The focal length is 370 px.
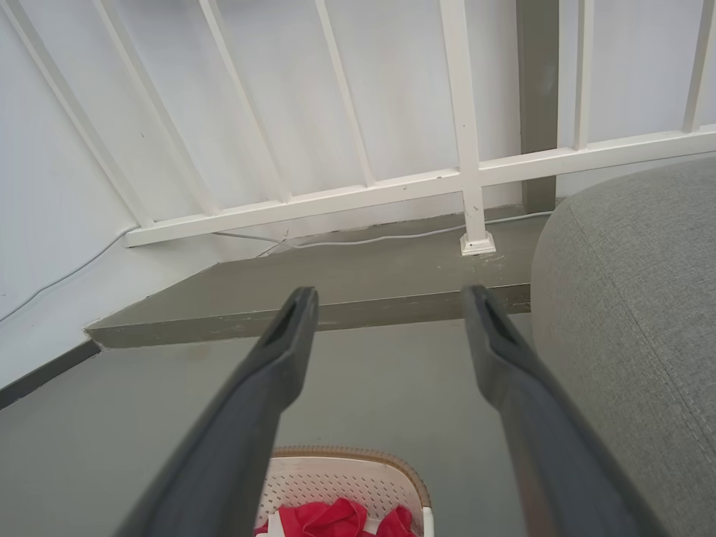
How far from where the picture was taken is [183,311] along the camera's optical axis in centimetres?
91.1

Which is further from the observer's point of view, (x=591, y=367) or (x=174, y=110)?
(x=174, y=110)

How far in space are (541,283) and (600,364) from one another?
0.177 metres

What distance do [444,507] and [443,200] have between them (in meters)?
0.709

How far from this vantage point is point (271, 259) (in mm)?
1011

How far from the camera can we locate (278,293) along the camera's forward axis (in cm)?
85.5

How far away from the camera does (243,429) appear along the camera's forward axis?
0.068 metres

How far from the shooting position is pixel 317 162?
0.998m

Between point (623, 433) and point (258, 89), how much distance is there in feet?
3.201

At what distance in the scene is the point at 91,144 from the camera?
0.797 m

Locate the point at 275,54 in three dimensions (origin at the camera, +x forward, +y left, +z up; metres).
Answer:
(0.863, 0.195, 0.507)

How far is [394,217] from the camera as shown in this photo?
1027 mm

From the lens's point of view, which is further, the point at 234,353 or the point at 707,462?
the point at 234,353

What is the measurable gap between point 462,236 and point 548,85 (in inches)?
14.34

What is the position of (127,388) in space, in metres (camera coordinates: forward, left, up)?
(0.842, 0.524, -0.272)

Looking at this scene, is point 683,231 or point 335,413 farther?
point 335,413

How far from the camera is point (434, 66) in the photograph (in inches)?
32.39

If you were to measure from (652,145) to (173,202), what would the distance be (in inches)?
41.73

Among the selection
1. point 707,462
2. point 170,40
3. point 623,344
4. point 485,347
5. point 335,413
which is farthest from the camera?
point 170,40

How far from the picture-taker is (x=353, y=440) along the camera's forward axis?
580mm

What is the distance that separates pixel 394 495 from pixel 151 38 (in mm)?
1079

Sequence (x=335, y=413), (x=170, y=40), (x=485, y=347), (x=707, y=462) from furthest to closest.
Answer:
(x=170, y=40)
(x=335, y=413)
(x=707, y=462)
(x=485, y=347)

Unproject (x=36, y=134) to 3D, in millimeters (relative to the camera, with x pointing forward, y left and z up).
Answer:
(770, 677, 282)
